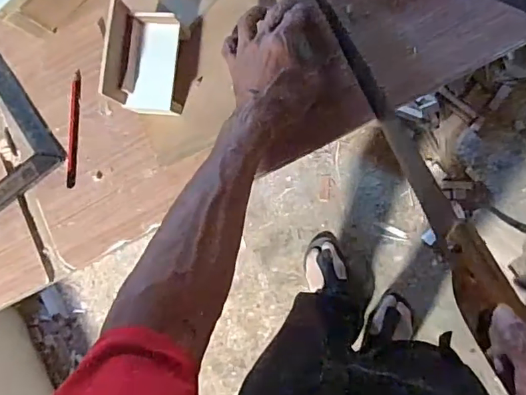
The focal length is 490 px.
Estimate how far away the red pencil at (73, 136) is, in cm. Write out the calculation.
Opposite edges: (76, 71), (71, 188)
Real size parallel to the image plane: about 14.0 cm
Apparent size = sqrt((76 - 71)^2 + (188 - 71)^2) = 117 px
Depth = focal length * real size / apparent size = 490 * 14.0 / 117 = 58.6 cm
